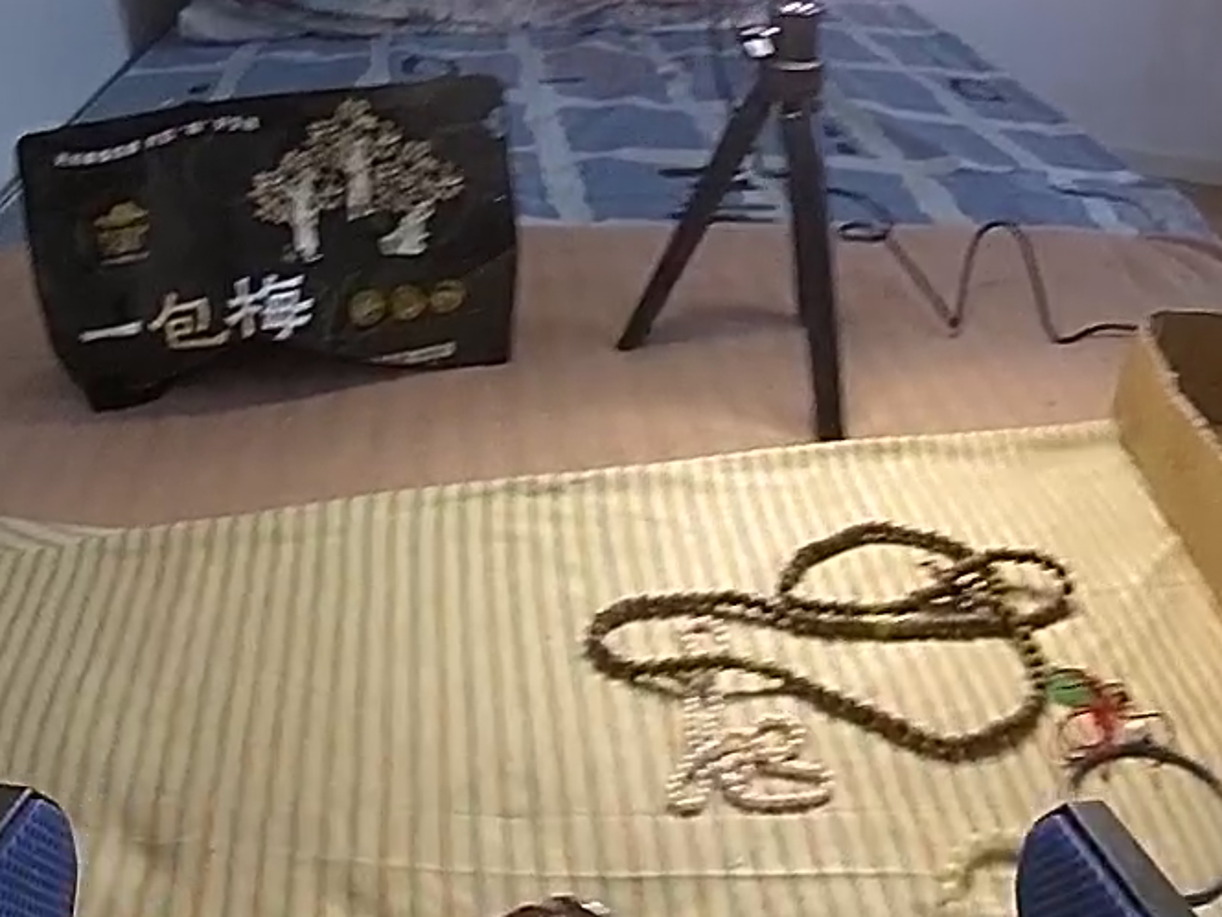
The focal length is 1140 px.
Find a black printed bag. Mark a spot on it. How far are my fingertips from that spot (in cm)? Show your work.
Where the fingertips would meet: pixel (532, 779), depth ≈ 13.1 cm
Black printed bag: pixel (350, 229), depth ≈ 52.7 cm
Ahead = object depth - fingertip depth = 52.7 - 13.1 = 39.6 cm
Right of the fingertips ≈ -8.7 cm
Down from the fingertips ≈ -15.5 cm
Total distance = √(ahead² + right² + down²) = √(39.6² + (-8.7)² + (-15.5)²) = 43.4 cm
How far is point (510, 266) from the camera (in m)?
0.55
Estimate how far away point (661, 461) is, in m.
0.51
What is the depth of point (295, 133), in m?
0.51
